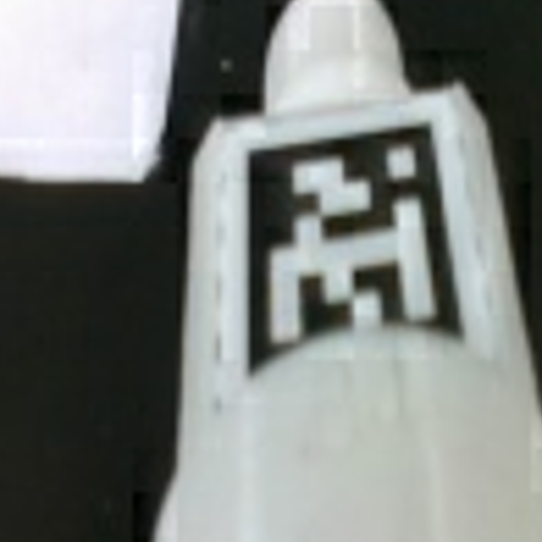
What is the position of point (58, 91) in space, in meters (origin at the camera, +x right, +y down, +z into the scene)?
(-0.034, -0.016, 0.146)

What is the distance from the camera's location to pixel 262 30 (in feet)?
0.49

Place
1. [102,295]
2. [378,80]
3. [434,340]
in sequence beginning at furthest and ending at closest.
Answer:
1. [102,295]
2. [378,80]
3. [434,340]

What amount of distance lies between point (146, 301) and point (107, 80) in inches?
1.06

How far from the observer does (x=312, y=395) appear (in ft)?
0.25

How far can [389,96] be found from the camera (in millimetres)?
96

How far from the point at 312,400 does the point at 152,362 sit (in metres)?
0.06

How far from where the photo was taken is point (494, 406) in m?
0.08

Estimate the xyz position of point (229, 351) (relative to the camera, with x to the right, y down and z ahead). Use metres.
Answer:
(-0.004, 0.004, 0.082)

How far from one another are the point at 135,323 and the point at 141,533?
0.066 ft

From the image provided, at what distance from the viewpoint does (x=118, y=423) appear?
0.12 meters

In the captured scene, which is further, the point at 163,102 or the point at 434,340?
the point at 163,102

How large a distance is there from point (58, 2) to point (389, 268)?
8.8cm

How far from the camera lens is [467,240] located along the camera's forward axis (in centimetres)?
8.5

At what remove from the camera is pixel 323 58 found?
109 mm

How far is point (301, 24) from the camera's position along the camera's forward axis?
4.52 inches

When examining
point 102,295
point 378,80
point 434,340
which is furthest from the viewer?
point 102,295

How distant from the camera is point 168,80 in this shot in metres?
0.15

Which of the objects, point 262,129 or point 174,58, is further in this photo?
point 174,58

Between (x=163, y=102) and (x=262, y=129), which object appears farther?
(x=163, y=102)

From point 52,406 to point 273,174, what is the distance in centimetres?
4.8

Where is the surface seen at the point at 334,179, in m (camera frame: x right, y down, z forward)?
(0.007, -0.005, 0.090)
